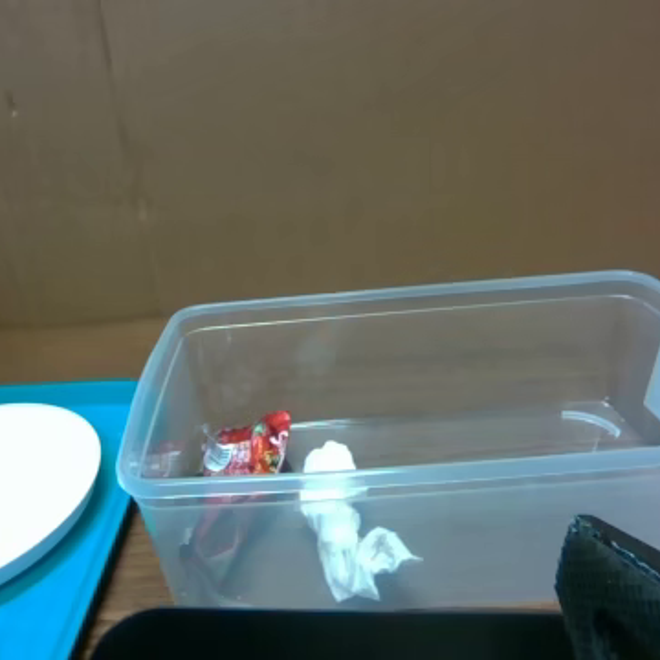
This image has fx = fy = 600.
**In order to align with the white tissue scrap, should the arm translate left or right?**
right

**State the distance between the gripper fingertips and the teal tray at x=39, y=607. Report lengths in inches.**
10.9

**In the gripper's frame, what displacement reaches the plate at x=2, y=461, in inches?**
7.7 left, 7.6 down and 10.8 forward

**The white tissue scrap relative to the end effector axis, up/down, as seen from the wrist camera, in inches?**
5.7 down

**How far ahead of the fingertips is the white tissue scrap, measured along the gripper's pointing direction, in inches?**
5.4

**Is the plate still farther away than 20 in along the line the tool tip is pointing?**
no

